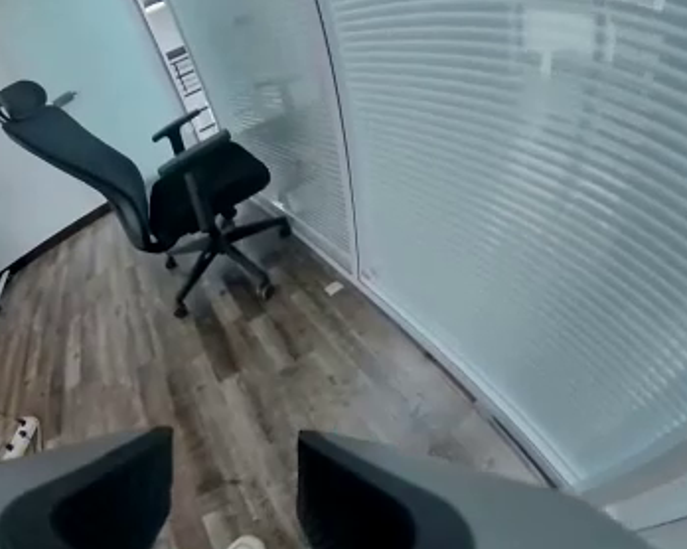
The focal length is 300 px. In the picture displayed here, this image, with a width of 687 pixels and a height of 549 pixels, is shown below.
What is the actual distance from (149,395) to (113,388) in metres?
0.198

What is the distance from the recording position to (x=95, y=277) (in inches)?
55.93

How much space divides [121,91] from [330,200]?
205.7cm

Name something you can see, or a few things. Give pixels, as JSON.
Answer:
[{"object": "office chair", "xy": [184, 198]}]

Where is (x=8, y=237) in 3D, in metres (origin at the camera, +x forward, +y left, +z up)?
(1.461, 2.761, 0.372)

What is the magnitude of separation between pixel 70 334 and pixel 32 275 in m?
1.209

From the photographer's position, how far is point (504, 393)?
763mm

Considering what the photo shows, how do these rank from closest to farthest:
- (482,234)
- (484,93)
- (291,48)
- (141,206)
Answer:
(484,93) < (482,234) < (291,48) < (141,206)

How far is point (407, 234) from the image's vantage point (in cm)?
82.5

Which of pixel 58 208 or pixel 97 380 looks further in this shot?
pixel 58 208

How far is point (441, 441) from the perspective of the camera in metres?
0.768

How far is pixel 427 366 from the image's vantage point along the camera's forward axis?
92.6 centimetres

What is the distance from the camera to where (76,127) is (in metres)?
0.791

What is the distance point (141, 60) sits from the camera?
164.3 centimetres

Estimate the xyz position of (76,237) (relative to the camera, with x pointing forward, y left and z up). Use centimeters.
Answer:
(184.6, 224.5, 35.8)

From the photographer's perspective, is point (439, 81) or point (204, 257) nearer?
point (439, 81)

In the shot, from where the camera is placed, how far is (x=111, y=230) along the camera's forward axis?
1.830m

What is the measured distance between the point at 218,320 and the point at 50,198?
211.6 cm
